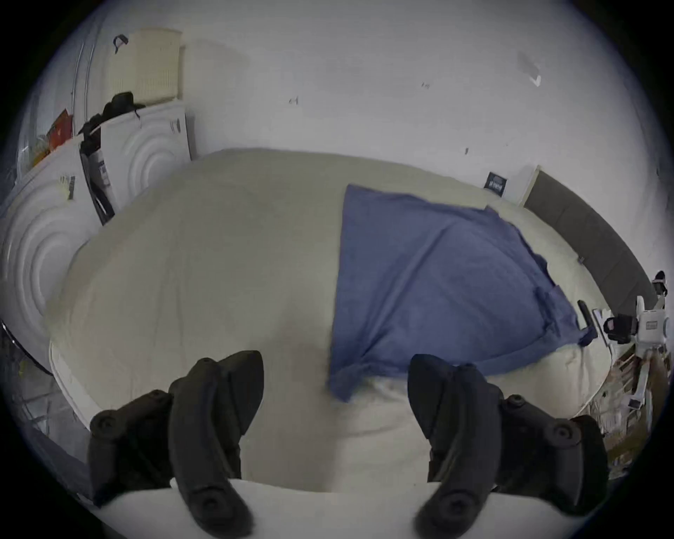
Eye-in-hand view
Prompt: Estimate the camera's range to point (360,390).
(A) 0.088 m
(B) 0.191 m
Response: B

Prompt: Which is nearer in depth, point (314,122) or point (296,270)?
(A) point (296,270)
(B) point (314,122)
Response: A

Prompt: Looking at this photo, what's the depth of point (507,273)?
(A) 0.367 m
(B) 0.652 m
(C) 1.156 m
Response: A

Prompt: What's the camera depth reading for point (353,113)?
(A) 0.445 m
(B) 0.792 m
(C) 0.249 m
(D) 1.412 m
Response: B

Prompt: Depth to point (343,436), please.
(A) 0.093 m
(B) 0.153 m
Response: B

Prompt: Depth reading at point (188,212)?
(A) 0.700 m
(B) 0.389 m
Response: B

